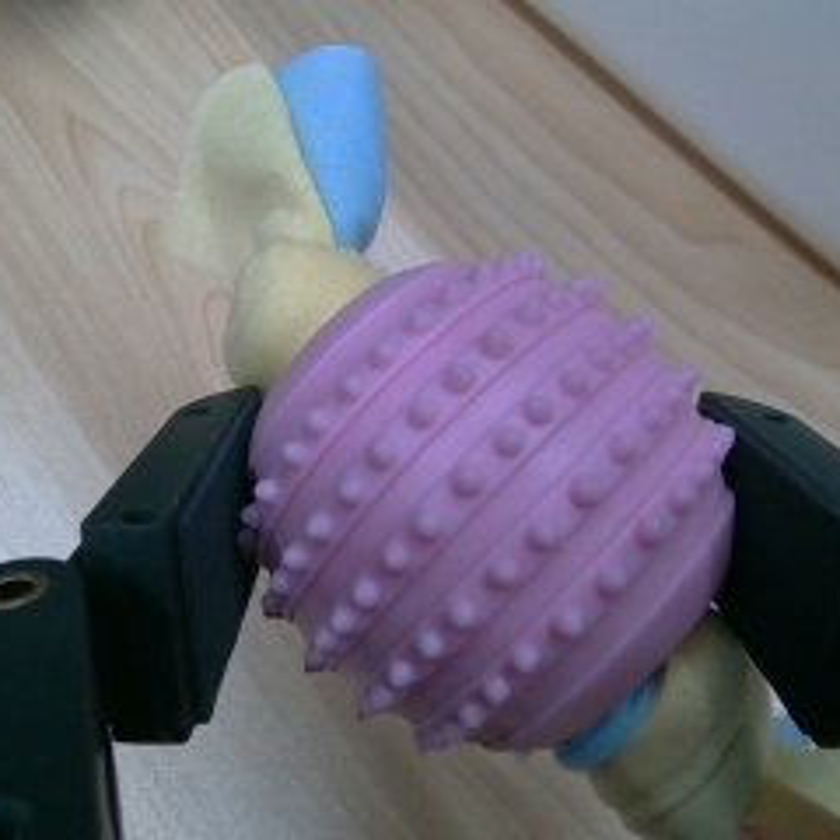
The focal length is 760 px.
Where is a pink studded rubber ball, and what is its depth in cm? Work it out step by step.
Location: (491, 509)
Edge pixels: (317, 333), (654, 669)
Apparent span = √((654 - 317)² + (669 - 333)²) = 476 px
True span ≈ 5.1 cm
Depth = focal length × true span / apparent span = 760 × 5.1 / 476 = 8.1 cm
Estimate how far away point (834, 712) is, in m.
0.073
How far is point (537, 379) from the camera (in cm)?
7.8
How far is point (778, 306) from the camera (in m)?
0.207
